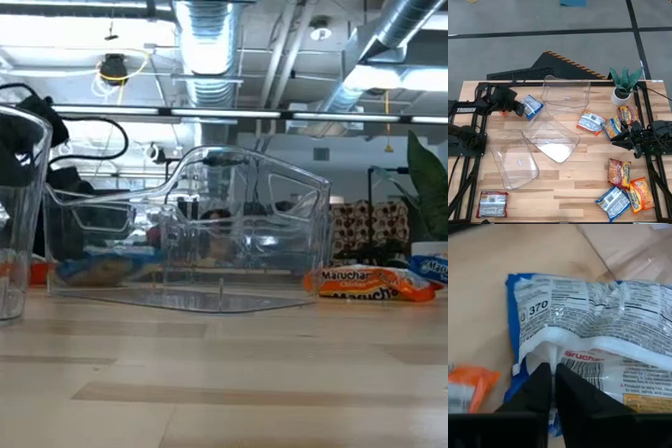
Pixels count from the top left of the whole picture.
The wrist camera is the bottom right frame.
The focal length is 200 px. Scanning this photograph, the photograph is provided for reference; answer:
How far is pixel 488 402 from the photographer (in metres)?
0.112

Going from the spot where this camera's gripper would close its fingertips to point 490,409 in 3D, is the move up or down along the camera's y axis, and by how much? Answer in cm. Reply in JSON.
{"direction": "down", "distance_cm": 2.2}

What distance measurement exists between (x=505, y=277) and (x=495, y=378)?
0.237 ft

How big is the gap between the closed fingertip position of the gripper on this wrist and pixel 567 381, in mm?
29

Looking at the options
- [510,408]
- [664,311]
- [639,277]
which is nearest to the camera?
[510,408]

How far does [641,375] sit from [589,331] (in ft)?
0.124

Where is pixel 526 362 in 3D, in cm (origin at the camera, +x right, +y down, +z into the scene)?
(-1.9, 1.5, 11.0)

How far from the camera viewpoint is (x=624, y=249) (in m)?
0.193

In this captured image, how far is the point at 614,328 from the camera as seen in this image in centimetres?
11.9

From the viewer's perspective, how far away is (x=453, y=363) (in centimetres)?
11.0

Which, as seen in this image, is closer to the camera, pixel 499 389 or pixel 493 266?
pixel 499 389

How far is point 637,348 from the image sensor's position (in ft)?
0.384

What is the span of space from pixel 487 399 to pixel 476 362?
2.3 centimetres

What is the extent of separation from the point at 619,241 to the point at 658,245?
0.151 feet

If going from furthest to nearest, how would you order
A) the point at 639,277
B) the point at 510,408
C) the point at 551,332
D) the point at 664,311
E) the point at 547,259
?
the point at 639,277 > the point at 547,259 > the point at 664,311 > the point at 551,332 > the point at 510,408

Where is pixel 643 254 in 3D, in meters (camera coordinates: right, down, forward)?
(0.077, -0.077, 0.201)

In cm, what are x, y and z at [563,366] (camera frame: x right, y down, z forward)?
(0.1, 1.5, 10.1)

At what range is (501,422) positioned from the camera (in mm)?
34

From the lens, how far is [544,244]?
0.528ft

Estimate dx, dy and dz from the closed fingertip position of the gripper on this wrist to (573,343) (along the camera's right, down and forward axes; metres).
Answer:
(0.012, -0.016, 0.003)

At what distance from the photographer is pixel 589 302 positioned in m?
0.125

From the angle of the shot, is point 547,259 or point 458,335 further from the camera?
point 547,259

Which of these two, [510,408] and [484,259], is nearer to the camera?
[510,408]

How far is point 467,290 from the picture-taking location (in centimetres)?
12.6

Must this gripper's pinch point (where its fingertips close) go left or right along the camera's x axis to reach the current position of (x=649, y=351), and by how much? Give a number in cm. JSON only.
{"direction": "right", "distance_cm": 5.4}

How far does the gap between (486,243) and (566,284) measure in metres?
0.069

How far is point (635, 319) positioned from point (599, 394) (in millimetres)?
68
